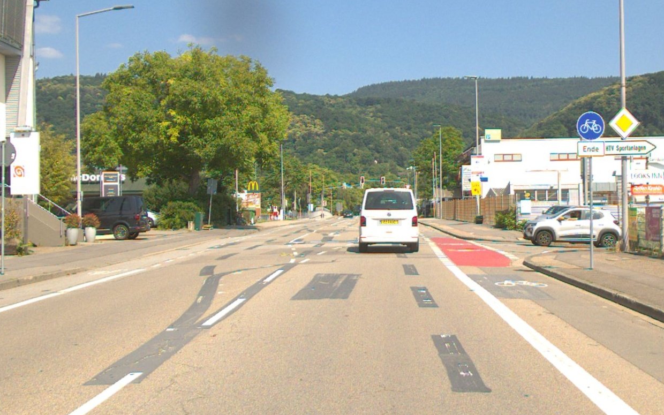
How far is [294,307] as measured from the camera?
13.2m

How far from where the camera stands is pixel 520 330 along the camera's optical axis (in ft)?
34.5

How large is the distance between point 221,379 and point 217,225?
5314 cm

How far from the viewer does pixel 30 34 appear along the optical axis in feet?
127

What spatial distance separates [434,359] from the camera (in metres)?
8.68

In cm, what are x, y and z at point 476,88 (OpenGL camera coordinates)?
(948, 741, -5597)

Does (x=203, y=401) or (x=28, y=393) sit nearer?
(x=203, y=401)

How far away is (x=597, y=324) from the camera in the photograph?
11124 millimetres

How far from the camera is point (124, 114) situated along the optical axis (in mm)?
55363

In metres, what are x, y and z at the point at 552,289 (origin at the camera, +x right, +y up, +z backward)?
(4.11, -1.46, -15.90)

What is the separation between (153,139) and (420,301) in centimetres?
4366

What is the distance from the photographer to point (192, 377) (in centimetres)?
794

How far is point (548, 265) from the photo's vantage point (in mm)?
20400

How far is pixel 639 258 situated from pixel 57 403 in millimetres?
16097

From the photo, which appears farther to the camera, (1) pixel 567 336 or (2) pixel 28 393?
(1) pixel 567 336

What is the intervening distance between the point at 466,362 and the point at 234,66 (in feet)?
174

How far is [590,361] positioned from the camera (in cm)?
848

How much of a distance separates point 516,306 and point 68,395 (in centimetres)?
754

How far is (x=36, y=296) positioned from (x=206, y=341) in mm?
8389

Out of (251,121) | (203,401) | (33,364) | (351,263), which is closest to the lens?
(203,401)

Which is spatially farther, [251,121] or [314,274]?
[251,121]

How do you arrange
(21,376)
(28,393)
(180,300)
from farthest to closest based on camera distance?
(180,300)
(21,376)
(28,393)

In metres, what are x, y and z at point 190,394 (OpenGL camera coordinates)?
(-1.15, -1.46, -7.22)
